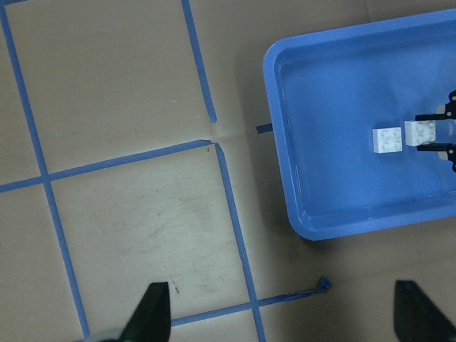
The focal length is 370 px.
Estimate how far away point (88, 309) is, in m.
0.513
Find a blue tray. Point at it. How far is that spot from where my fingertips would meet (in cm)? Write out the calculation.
Where the fingertips would meet: pixel (283, 285), depth ~ 16.0 cm
Blue tray: pixel (340, 84), depth ~ 49.8 cm
Ahead = object depth - fingertip depth = 49.8 - 16.0 = 33.8 cm
Right of the fingertips ~ 10.3 cm
Down from the fingertips ~ -15.1 cm
Straight-line distance = sqrt(ahead**2 + right**2 + down**2) = sqrt(33.8**2 + 10.3**2 + (-15.1)**2) = 38.4 cm
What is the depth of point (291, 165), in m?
0.481
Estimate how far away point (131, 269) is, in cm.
51.1
